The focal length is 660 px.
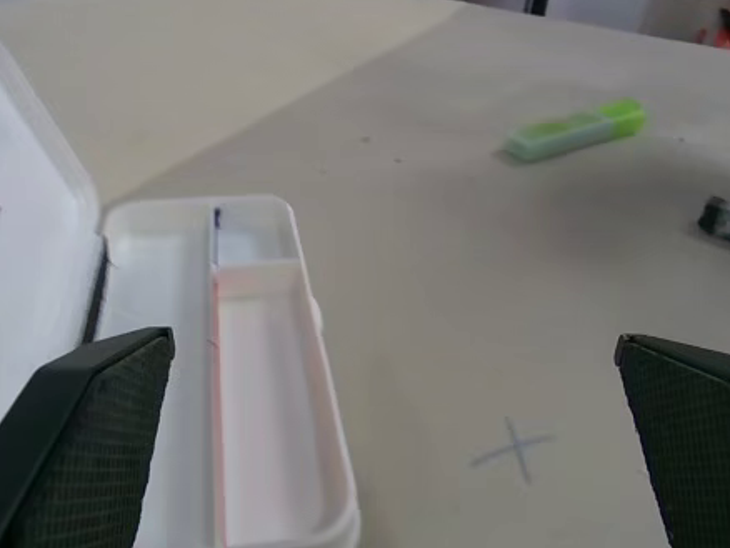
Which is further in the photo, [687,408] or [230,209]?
[230,209]

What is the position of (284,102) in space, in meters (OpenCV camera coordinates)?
(-0.055, -0.117, 0.455)

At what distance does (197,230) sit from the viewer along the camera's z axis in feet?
0.97

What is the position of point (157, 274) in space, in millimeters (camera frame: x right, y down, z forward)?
(-86, 0, 270)

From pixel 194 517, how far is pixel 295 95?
348 millimetres

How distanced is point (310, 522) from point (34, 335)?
110 millimetres

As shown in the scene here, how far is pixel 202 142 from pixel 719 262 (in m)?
0.29

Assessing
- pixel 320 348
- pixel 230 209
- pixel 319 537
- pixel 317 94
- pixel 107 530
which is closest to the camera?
pixel 107 530

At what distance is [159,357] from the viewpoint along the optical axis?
0.318 feet

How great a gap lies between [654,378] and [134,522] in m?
0.07

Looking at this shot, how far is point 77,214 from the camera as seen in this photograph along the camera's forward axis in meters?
0.27

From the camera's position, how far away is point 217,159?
1.229ft

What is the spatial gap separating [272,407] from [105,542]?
0.476 feet

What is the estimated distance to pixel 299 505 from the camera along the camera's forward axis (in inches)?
7.37

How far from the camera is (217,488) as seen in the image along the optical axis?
0.614 ft

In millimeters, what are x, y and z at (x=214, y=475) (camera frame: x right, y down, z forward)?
(-45, 60, 191)

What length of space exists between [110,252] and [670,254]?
261 mm

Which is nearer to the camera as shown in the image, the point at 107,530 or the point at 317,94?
the point at 107,530

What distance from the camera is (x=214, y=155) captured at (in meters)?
0.38

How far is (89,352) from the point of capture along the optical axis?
0.08m

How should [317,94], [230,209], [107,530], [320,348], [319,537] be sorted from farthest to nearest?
1. [317,94]
2. [230,209]
3. [320,348]
4. [319,537]
5. [107,530]

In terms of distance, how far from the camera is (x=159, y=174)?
35.2cm

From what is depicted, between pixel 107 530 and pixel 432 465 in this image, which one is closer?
pixel 107 530
